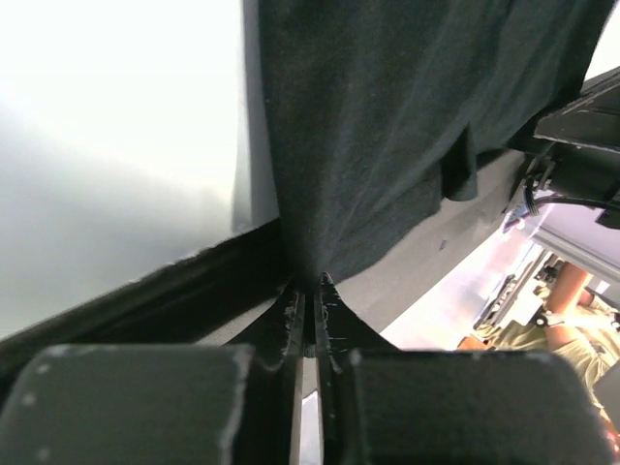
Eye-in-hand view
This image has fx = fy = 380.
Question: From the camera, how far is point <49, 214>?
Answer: approximately 75mm

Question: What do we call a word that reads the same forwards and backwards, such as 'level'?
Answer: A word that reads the same in both directions is called a palindrome.

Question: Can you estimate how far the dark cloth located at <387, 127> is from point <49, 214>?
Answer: approximately 110mm

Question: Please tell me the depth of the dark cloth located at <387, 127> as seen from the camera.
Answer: approximately 142mm

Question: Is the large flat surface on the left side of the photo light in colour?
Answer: Yes, it is.

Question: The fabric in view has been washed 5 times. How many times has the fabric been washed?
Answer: 5 times

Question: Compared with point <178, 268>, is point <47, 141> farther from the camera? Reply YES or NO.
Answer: NO

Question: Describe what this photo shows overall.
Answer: A black gripper at the bottom of the view is at a piece of dark fabric that drapes over the edge of a white surface with a black border. Some black equipment is at the right, and part of a person in tan clothing can be seen in the lower right.

